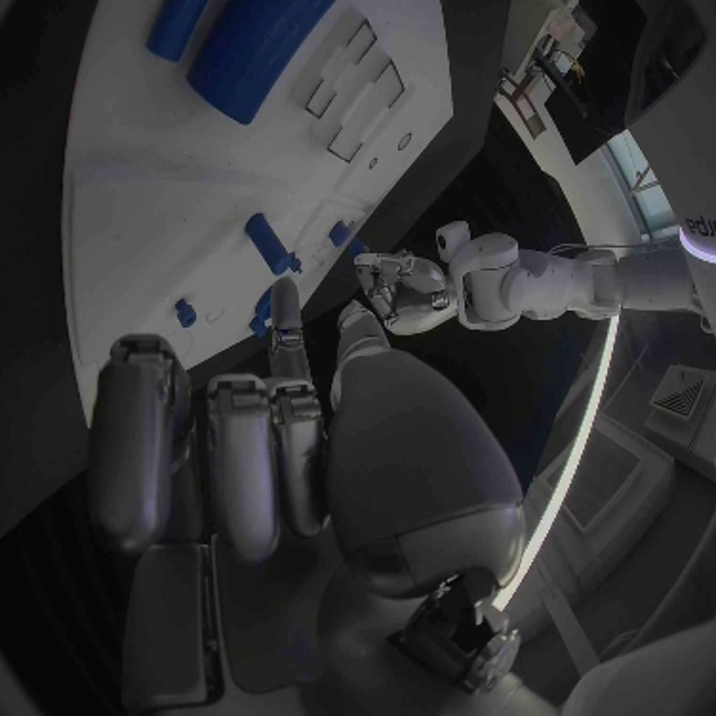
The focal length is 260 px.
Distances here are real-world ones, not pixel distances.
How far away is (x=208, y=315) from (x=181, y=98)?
0.180 meters

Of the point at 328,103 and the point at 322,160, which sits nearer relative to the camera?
the point at 328,103

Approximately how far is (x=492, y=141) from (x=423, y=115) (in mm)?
1616

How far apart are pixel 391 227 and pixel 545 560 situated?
9.234ft

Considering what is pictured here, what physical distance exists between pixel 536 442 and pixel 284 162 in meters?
1.507

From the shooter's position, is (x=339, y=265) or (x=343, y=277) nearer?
(x=339, y=265)

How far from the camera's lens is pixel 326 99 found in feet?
0.420

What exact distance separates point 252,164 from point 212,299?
0.339 feet

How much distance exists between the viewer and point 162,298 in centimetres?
14.1

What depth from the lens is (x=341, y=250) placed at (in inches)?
16.61

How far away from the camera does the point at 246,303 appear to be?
0.282 m

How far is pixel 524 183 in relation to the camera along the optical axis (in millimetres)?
1358

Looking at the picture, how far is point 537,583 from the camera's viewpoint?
1.744m

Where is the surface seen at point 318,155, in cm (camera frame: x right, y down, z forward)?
(-3.1, -13.4, 18.4)

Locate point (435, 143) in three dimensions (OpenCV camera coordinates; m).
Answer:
(0.131, -0.281, 0.357)

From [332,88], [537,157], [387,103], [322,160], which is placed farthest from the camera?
[537,157]

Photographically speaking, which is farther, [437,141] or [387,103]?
[437,141]

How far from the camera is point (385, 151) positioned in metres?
0.247

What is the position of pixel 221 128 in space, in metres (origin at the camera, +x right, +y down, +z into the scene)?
(-0.072, -0.100, 0.104)

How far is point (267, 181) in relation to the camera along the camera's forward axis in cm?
15.7

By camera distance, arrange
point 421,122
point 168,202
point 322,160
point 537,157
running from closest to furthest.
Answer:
point 168,202 < point 322,160 < point 421,122 < point 537,157

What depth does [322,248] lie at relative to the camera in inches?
13.65

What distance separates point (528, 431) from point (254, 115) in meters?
1.465
